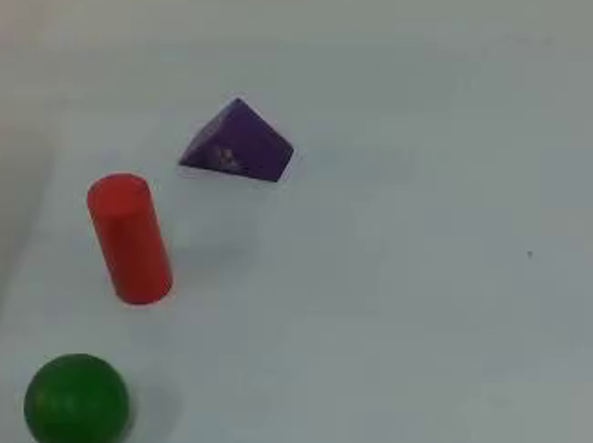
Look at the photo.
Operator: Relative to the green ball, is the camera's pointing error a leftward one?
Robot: no
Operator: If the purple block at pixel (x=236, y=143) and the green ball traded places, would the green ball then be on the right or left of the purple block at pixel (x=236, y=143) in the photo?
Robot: right
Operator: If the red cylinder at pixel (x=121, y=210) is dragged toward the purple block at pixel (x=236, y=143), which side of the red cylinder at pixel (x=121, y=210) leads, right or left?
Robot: right
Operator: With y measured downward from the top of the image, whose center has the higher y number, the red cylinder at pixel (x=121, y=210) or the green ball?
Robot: the green ball
